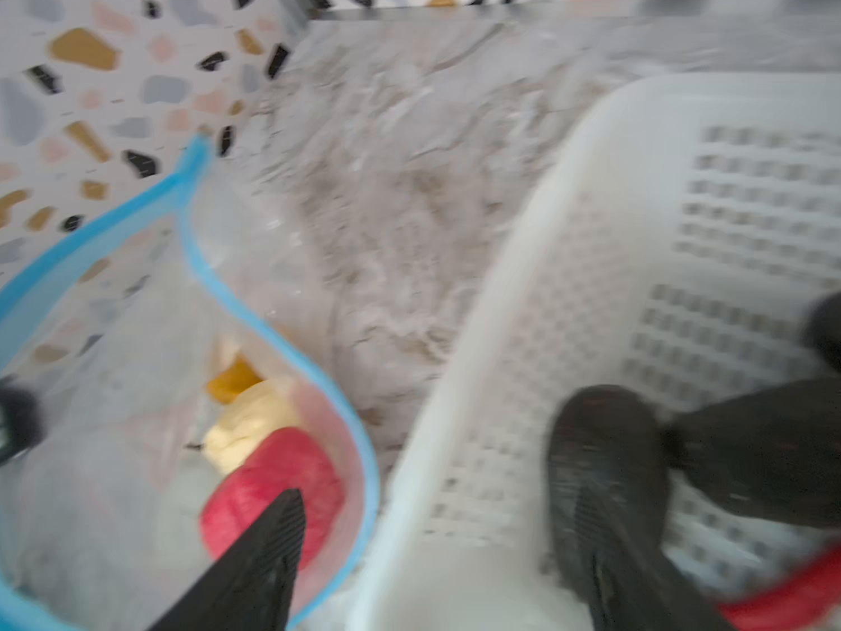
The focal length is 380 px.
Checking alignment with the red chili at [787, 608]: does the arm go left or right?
Right.
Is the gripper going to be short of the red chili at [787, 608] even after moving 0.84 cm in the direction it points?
Yep.
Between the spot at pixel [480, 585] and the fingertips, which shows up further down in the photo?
The spot at pixel [480, 585].
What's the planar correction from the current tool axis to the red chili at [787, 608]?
Right 14.3 cm and down 9.0 cm.
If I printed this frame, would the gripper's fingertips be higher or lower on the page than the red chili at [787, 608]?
Higher.
